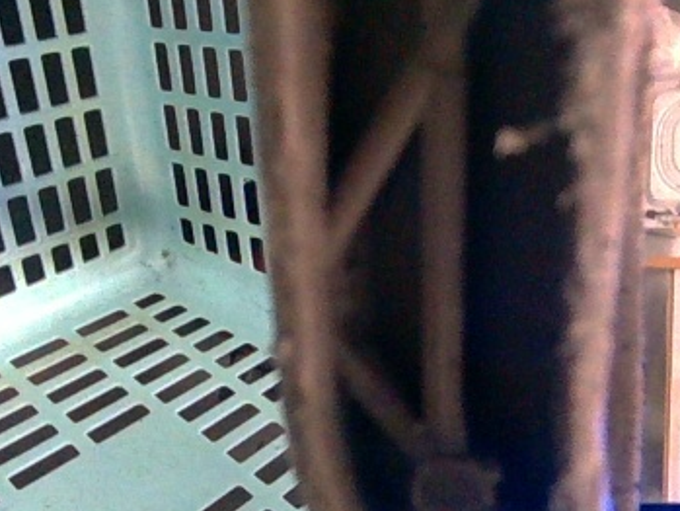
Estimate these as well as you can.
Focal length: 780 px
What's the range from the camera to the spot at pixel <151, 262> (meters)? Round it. 0.38 m from the camera.
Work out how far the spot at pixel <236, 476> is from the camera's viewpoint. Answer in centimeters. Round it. I'd estimate 28 cm.
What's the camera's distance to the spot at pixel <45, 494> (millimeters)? Roughly 275 mm.
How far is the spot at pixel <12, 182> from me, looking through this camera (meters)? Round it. Maybe 0.33 m.
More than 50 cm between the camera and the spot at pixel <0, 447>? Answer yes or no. No.
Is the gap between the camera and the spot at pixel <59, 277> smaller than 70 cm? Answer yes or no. Yes.
